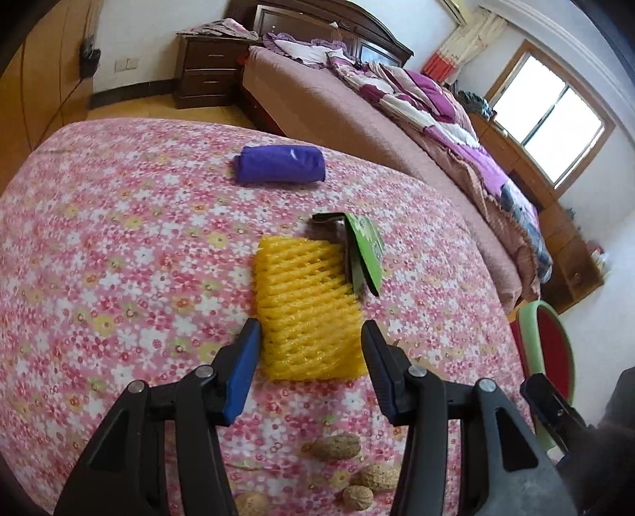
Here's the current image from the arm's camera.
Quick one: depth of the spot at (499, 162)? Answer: 202.7 cm
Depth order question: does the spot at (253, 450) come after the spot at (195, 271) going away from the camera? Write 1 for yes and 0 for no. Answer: 0
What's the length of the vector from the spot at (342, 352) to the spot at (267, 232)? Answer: 9.0 cm
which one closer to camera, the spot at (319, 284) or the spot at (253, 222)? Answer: the spot at (319, 284)
